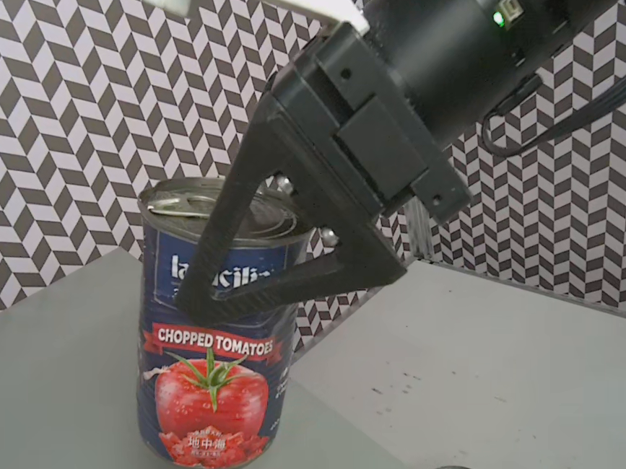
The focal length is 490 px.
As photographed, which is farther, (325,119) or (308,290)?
(308,290)

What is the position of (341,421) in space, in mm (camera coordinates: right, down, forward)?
(14, 89, 242)

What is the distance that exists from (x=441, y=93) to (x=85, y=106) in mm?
515

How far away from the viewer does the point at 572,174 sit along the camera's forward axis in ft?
2.630

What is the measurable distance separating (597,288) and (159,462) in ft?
2.704

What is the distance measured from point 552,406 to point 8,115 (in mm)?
740

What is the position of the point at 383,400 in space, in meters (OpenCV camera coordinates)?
(0.103, 0.234, 0.721)

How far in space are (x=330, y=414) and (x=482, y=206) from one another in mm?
770

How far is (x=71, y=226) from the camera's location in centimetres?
58.6

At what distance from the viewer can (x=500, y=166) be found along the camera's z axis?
0.883 meters

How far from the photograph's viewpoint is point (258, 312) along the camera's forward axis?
0.681 feet

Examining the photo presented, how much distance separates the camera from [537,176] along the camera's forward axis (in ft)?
2.766

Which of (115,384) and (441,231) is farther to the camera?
(441,231)

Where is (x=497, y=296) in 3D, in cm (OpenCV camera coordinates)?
(31.2, 10.3, 86.4)

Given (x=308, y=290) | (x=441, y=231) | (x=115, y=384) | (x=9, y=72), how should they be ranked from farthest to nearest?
1. (x=441, y=231)
2. (x=9, y=72)
3. (x=115, y=384)
4. (x=308, y=290)

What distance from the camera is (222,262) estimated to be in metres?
0.194

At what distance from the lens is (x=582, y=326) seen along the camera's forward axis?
29.91 inches

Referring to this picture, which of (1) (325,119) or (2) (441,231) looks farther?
(2) (441,231)

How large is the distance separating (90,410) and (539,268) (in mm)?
832

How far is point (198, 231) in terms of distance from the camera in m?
0.197

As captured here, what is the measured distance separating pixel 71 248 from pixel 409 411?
0.505 metres

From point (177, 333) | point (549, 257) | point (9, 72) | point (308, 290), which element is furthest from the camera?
point (549, 257)

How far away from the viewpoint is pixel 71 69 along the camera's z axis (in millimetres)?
559
